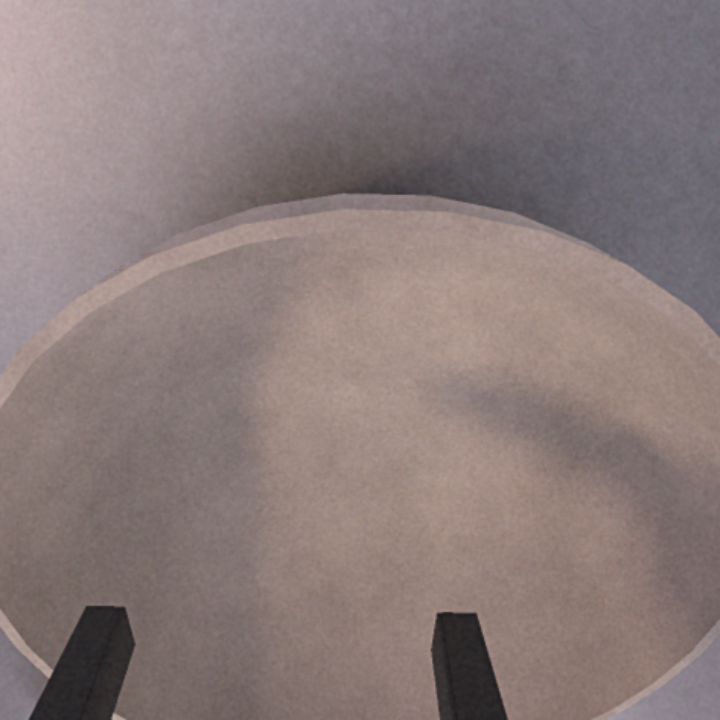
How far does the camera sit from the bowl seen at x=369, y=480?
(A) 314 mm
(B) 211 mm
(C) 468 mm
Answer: B
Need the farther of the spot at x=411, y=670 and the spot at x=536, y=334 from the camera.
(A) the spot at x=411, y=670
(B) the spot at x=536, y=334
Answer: A
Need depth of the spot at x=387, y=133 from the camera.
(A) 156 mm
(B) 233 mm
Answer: A
